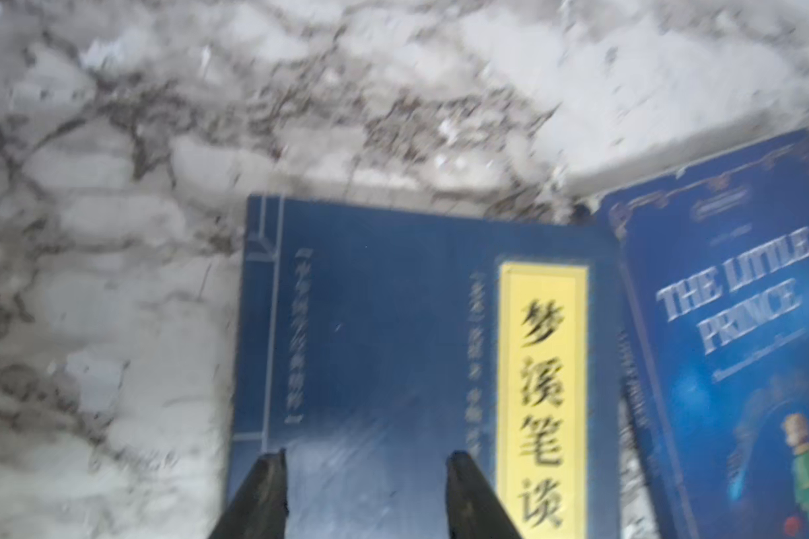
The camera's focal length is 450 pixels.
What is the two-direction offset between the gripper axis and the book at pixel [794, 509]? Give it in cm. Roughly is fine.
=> Move the gripper 19cm to the right and 11cm down.
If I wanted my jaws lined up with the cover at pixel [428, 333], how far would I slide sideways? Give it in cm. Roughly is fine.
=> 2cm to the right or so.
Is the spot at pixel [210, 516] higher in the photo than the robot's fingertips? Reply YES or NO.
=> NO.
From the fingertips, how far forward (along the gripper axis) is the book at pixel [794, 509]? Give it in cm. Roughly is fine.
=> Something like 6cm.
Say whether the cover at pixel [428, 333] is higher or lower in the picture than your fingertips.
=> The cover at pixel [428, 333] is higher in the picture.
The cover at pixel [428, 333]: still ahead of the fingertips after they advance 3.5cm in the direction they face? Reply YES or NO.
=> YES.
